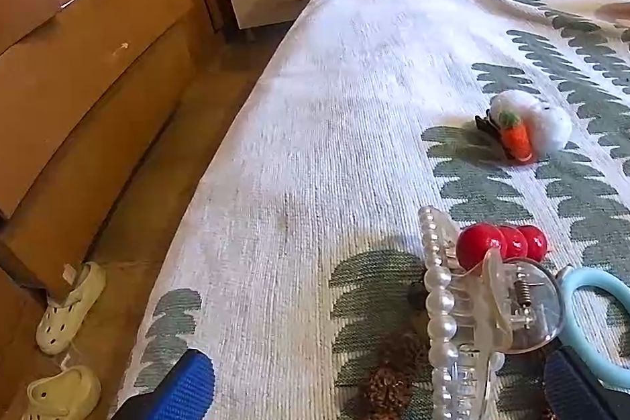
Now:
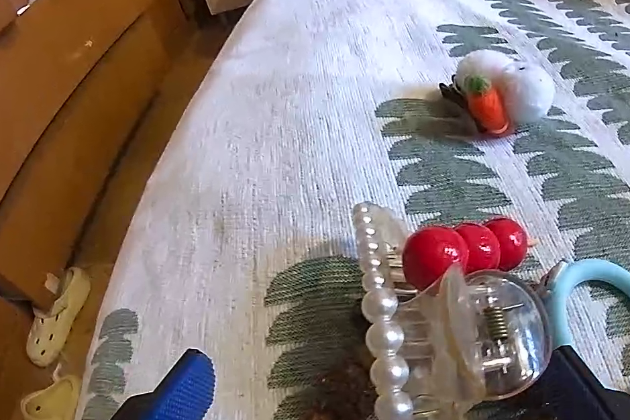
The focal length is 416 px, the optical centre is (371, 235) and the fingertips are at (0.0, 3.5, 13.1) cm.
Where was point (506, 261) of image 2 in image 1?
[532, 255]
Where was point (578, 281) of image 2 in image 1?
[579, 284]
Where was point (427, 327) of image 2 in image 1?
[470, 302]
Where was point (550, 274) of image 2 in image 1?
[560, 273]
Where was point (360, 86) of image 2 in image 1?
[408, 113]
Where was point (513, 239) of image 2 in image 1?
[537, 241]
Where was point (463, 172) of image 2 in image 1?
[494, 191]
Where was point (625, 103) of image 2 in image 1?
out of view
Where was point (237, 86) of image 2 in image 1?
[290, 102]
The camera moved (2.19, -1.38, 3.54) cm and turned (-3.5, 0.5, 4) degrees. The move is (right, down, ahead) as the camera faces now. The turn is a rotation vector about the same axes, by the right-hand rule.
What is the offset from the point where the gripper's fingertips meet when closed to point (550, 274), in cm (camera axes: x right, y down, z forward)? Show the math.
Same point in image 1: (560, 273)
Lens distortion: noticeable, but triangulation still works here
Without the rotation = (560, 273) rotated by (3.5, -0.5, -4) degrees = (556, 234)
Parallax in y = 234 - 274 = -40 px
Pixels from centre = 234 - 235 = -1 px
Depth = (focal length · move down - pixels from centre · move ahead) / parallax = (416 · (-1.38) - (-1) · 3.54) / (-40) = (-574.08 - (-3.54)) / (-40) = -570.54 / (-40) = 14.3 cm
Right of the camera ≈ 6.6 cm
Down from the camera ≈ 1.4 cm
Offset = (right, down, depth) - fingertips = (6.6, 1.4, 14.3) - (0.0, 3.5, 13.1) = (6.6, -2.1, 1.2) cm
Between the fingers? no
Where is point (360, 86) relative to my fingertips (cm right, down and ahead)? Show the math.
Same point in image 1: (408, 113)
Lens distortion: small
Without the rotation = (408, 113) rotated by (3.5, -0.5, -4) degrees = (395, 83)
Parallax in x = 395 - 360 = 35 px
Pixels from centre = 395 - 371 = 24 px
Depth = (focal length · move right - pixels from centre · move ahead) / parallax = (416 · 2.19 - 24 · 3.54) / 35 = (911.04 - 84.96) / 35 = 826.08 / 35 = 23.6 cm
Right of the camera ≈ -0.6 cm
Down from the camera ≈ -8.8 cm
Offset = (right, down, depth) - fingertips = (-0.6, -8.8, 23.6) - (0.0, 3.5, 13.1) = (-0.6, -12.3, 10.5) cm
Between the fingers? no
